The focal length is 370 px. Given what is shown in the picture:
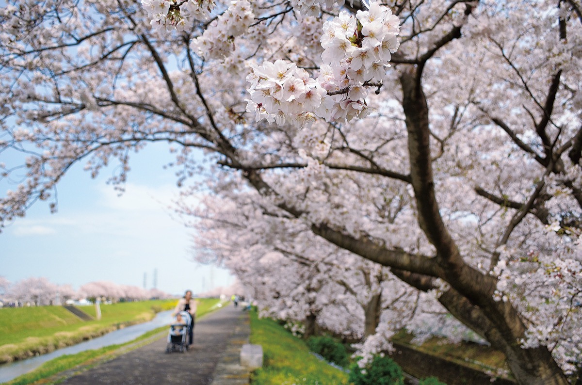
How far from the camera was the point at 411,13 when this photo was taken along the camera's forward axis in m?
2.66

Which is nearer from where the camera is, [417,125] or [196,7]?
[196,7]

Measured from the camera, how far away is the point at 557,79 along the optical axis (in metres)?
4.98

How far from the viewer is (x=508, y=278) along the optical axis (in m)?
3.98

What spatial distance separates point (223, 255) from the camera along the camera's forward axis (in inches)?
814

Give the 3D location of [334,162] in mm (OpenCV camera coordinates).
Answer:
(853, -596, 7242)

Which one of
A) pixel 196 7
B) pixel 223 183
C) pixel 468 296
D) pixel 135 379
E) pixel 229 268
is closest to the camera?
pixel 196 7

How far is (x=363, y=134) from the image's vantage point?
1013 centimetres

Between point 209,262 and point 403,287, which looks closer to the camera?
point 403,287

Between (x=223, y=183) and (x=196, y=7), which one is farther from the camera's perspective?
(x=223, y=183)

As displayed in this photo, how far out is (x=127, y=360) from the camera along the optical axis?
862cm

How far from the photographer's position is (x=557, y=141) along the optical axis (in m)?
7.02

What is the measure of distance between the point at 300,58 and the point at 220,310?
4363 centimetres

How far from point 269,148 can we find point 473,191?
4.75m

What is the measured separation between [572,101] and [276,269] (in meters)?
13.5

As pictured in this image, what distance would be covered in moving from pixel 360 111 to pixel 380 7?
0.39m

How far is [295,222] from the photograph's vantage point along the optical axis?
20.6ft

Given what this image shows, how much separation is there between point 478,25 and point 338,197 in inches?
145

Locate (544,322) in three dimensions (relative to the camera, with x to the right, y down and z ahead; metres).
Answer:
(3.47, 1.78, 5.03)

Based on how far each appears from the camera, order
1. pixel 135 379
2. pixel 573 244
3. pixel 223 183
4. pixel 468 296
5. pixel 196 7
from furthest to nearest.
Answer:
pixel 223 183
pixel 135 379
pixel 468 296
pixel 573 244
pixel 196 7

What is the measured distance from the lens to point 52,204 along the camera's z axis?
21.8 ft

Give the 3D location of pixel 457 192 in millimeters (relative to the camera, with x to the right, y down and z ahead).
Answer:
(4283, -6, 9477)

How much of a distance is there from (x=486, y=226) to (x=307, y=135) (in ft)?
25.3
